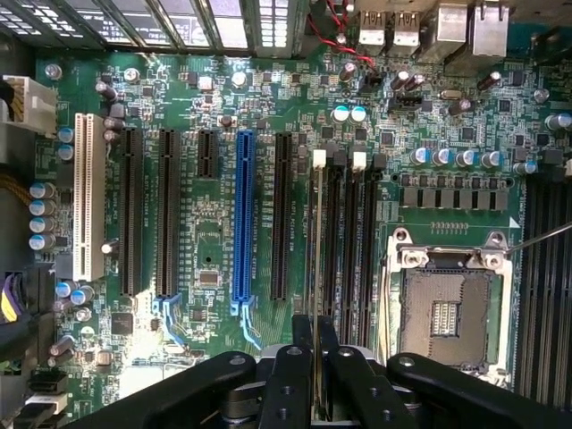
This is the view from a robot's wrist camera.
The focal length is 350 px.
[INFO] depth at the point at column 61, row 296: 18.6cm
[INFO] range to the point at column 502, row 305: 20.1cm
[INFO] distance camera to the point at column 354, row 327: 19.7cm
